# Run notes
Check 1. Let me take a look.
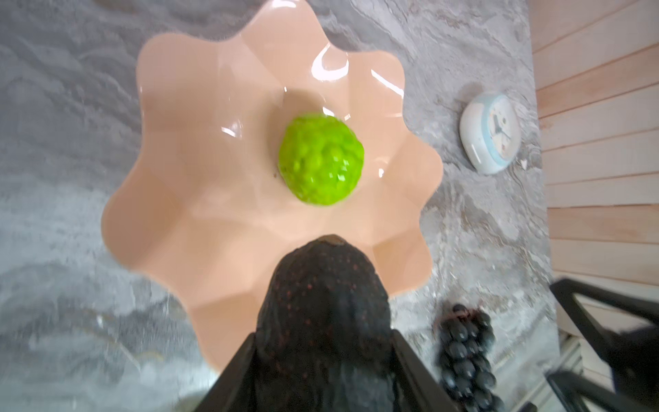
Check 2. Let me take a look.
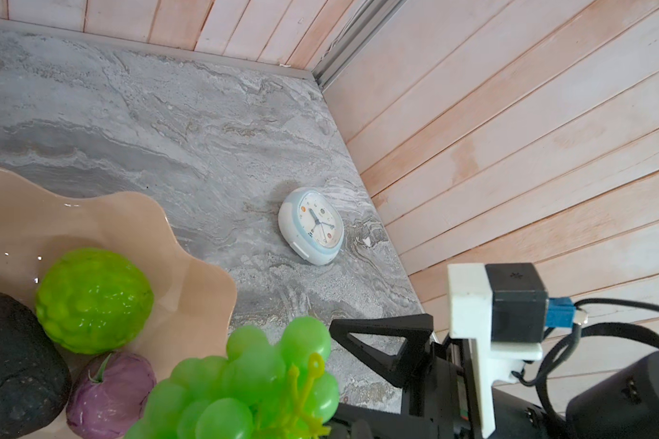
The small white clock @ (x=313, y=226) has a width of 10.4 centimetres.
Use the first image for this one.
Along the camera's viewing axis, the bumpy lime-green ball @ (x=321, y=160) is 15.9 centimetres out.
